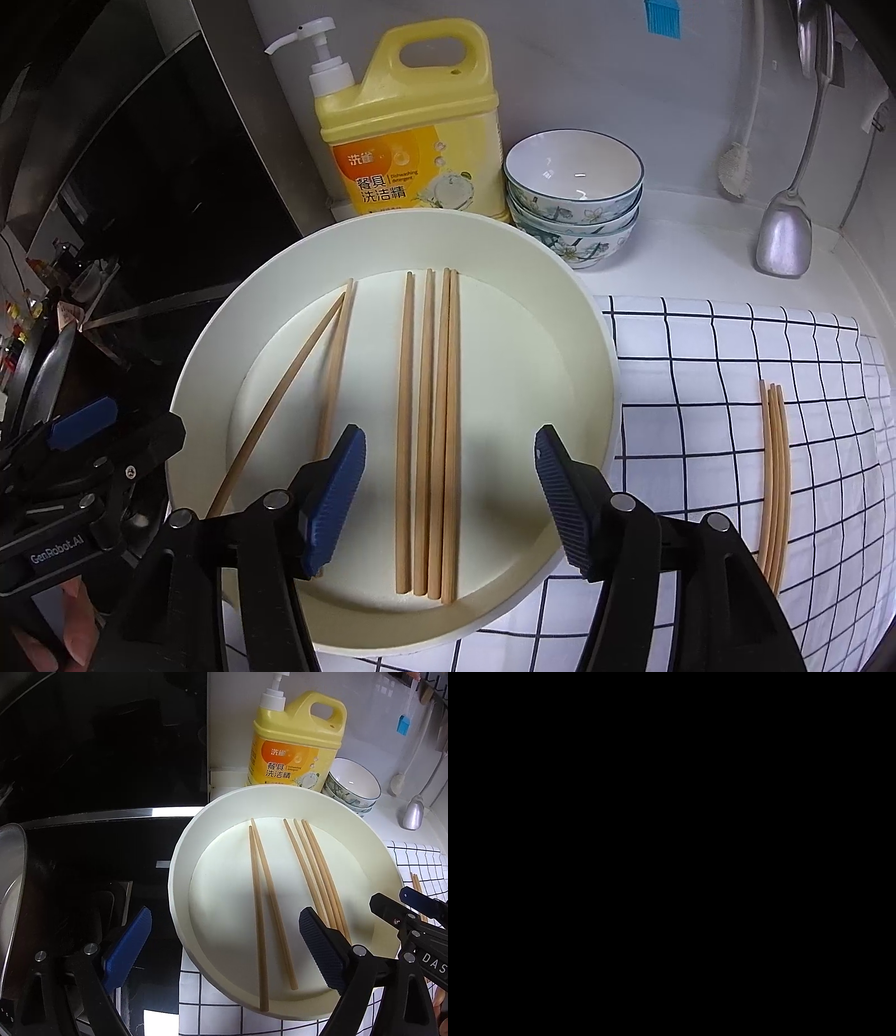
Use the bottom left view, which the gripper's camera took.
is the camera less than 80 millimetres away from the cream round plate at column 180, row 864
No.
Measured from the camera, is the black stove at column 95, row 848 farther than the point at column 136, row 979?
Yes.
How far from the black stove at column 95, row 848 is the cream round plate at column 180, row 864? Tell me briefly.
Just about 199 millimetres.
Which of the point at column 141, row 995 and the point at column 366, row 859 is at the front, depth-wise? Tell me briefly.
Closer: the point at column 141, row 995
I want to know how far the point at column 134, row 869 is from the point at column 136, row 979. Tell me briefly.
About 156 millimetres.
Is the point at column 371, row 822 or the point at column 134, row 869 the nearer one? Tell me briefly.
Pretty sure it's the point at column 134, row 869.
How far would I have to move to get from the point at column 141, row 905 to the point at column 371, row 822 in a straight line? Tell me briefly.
Straight line: 489 millimetres.
